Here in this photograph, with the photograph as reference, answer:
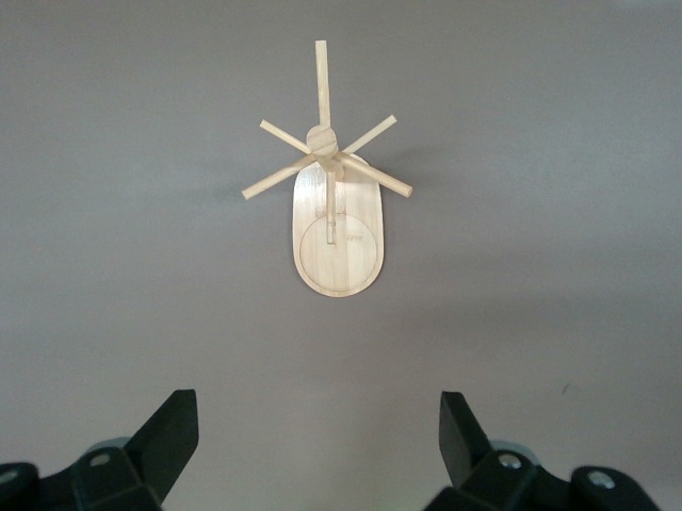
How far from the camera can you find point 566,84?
1.985 feet

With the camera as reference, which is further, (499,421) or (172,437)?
(499,421)

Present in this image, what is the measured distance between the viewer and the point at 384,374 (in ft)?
2.16

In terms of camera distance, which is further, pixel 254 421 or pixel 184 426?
pixel 254 421

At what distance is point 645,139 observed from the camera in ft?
2.01

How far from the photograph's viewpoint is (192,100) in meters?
0.62

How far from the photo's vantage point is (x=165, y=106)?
62.0 cm

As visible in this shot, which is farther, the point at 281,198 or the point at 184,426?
the point at 281,198

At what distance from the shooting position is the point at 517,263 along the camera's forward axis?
63.5 cm

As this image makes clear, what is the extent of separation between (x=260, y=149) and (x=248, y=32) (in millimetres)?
171

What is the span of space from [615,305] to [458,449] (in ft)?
2.11

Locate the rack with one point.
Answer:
(335,218)

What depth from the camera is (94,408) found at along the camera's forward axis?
676mm

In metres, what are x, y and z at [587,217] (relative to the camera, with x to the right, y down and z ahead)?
(0.371, -0.065, 0.626)

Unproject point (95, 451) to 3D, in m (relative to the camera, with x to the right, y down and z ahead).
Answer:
(-0.065, 0.050, 0.106)

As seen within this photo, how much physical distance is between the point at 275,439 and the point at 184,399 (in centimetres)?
59.2

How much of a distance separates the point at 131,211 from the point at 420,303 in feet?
1.55

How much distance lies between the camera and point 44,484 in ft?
0.33
